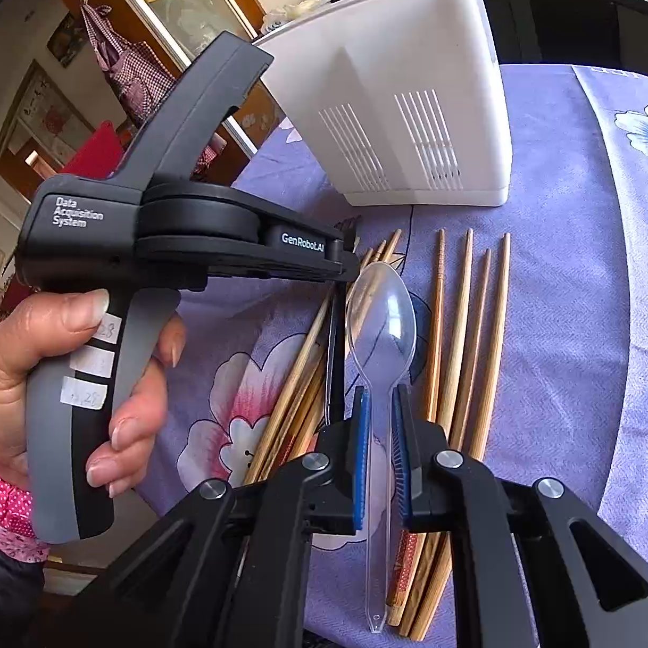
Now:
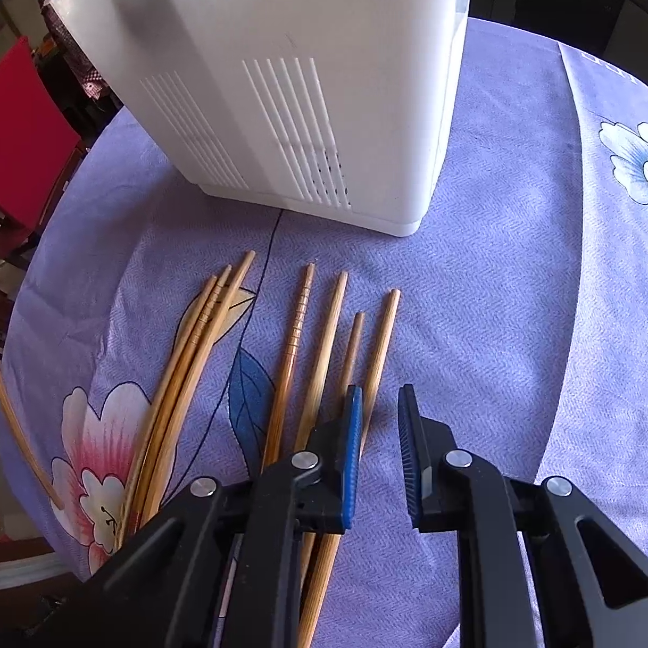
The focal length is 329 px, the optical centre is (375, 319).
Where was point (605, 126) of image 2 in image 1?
[618, 116]
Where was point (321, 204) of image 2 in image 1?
[442, 189]
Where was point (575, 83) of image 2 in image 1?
[590, 92]
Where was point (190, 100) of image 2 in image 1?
[355, 123]
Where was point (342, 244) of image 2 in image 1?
[459, 216]
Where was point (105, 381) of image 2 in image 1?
[271, 338]
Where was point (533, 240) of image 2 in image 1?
[583, 194]
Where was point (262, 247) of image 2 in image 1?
[404, 227]
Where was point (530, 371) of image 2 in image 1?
[603, 267]
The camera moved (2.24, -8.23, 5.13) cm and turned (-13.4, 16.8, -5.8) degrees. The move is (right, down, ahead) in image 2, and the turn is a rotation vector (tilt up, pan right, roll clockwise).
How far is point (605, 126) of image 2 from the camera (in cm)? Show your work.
Match in image 1: (618, 116)
Lens distortion: too large to triangulate
Depth by eye ≈ 17.0 cm
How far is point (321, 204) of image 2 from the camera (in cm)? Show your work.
Match in image 1: (442, 189)
Lens distortion: too large to triangulate
Depth by eye ≈ 14.0 cm
